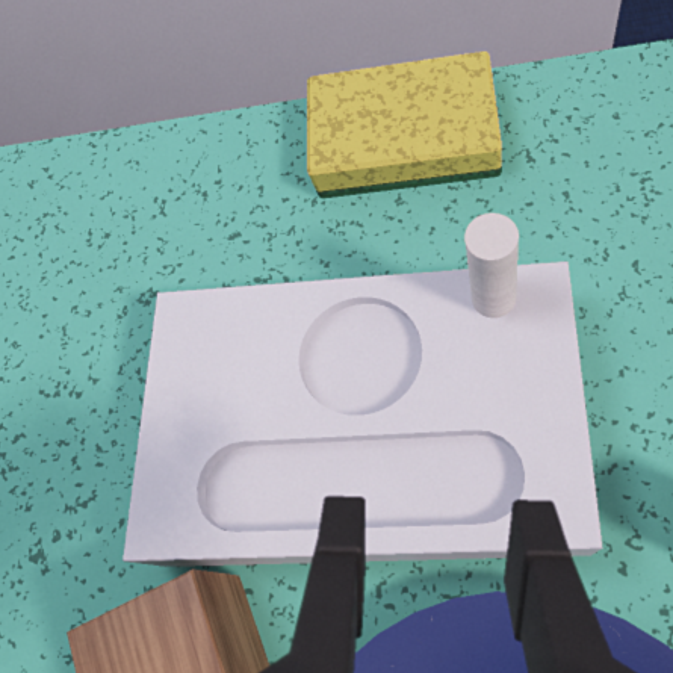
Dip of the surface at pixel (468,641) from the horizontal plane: 25 deg
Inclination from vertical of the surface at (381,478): 90 deg
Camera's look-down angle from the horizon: 65 deg
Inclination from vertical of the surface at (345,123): 90 deg
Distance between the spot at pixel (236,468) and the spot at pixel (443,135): 7 inches
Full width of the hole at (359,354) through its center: 2 inches
